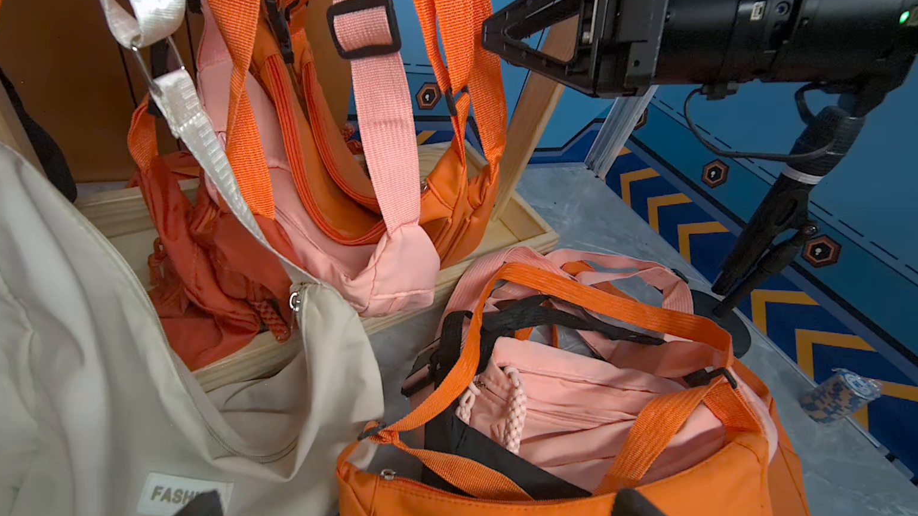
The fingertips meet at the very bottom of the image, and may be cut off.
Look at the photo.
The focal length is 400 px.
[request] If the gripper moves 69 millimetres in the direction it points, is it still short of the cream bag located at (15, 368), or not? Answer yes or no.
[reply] yes
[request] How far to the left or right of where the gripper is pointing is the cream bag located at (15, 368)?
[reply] left: 250 millimetres
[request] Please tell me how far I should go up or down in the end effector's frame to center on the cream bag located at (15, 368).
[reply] down: 67 millimetres
